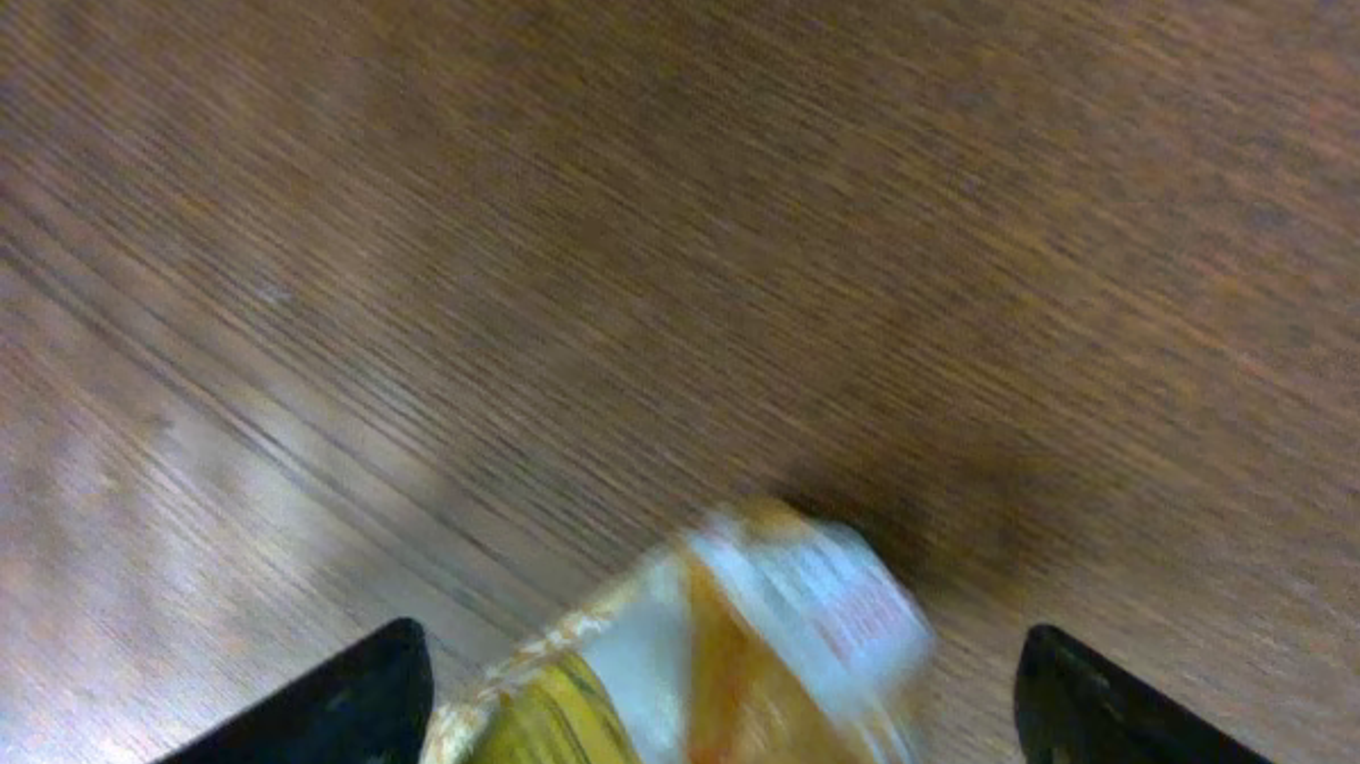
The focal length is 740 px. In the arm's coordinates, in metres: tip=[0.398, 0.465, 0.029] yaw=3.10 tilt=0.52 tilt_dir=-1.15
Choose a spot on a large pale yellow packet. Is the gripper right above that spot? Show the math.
Large pale yellow packet: at (710, 633)
Spot straight below the gripper: (744, 631)
Offset right in the picture ≈ -0.005 m
Offset up in the picture ≈ 0.000 m
Picture right, in the arm's axes = (cos(yaw), sin(yaw)) = (cos(3.10), sin(3.10)) = (-0.999, 0.042)
Picture up, in the arm's axes = (-sin(yaw), cos(yaw)) = (-0.042, -0.999)
Move = offset right × picture right + offset up × picture up = -0.005 × (-0.999, 0.042) + 0.000 × (-0.042, -0.999) = (0.005, 0.000) m
Target = tip + move = (0.398, 0.465) + (0.005, 0.000) = (0.403, 0.465) m
Length of the move = √(0.005² + 0.000²) = 0.005 m
Lined up (within 0.02 m)? 0.005 < 0.02, so yes
